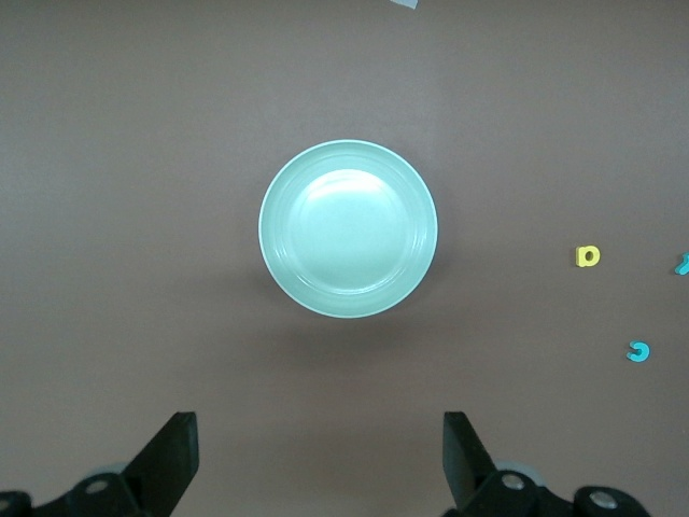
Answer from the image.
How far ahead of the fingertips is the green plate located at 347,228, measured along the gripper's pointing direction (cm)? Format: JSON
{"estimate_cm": 33}

